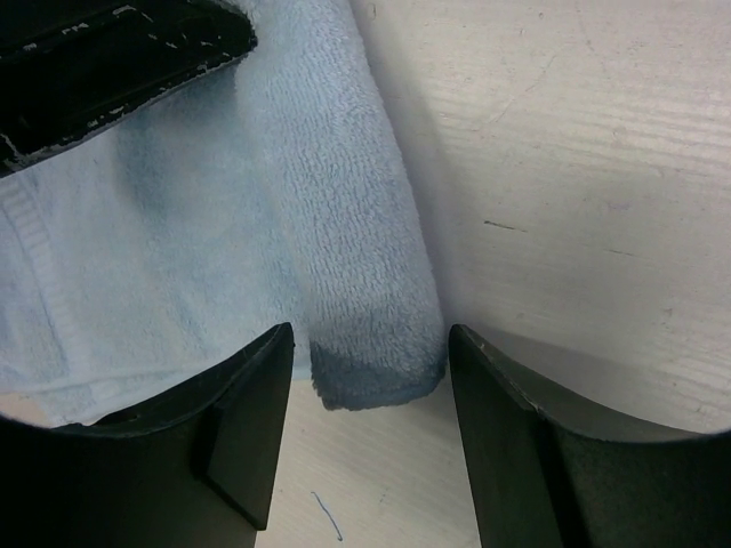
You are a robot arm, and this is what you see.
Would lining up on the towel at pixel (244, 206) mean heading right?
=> no
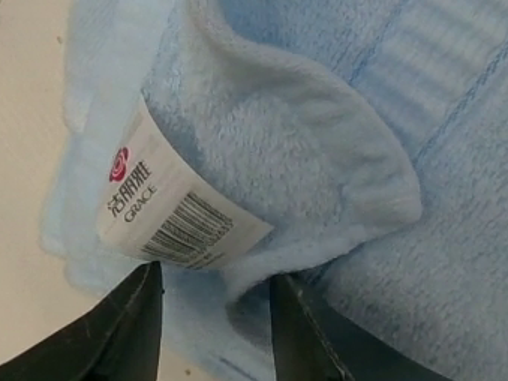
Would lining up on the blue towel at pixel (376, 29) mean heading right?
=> yes
